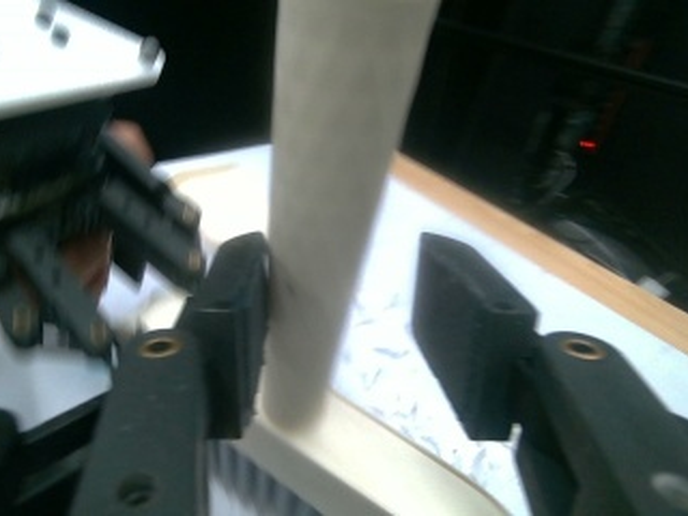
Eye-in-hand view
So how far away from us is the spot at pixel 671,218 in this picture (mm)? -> Approximately 1609 millimeters
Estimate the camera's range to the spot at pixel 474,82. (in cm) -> Approximately 155.4 centimeters
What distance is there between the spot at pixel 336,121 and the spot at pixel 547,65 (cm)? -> Approximately 173.5 centimeters
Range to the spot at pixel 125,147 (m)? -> Approximately 0.181 meters
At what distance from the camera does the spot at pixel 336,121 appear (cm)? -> Approximately 7.7 centimeters
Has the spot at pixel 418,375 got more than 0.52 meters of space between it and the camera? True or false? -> False
